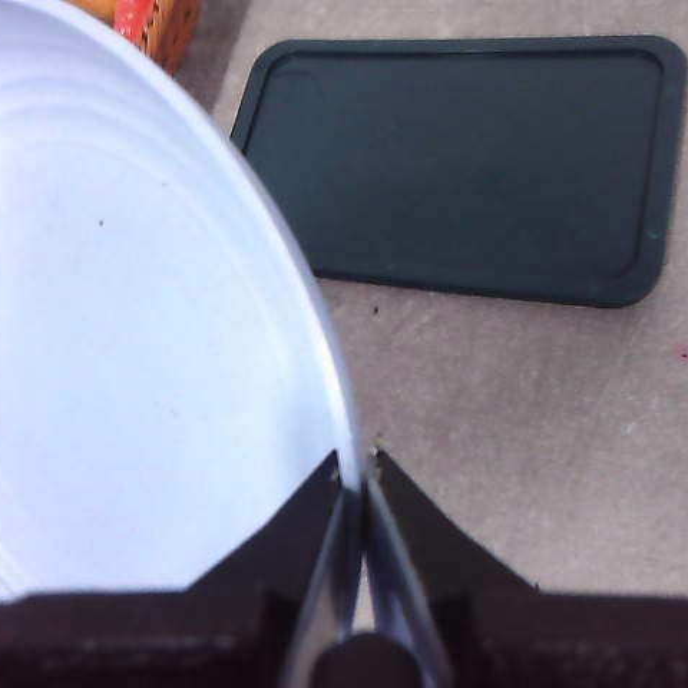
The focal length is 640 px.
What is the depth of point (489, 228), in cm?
35.9
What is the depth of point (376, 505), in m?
0.108
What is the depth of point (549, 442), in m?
0.318
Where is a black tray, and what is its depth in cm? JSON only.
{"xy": [496, 168], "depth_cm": 36.9}
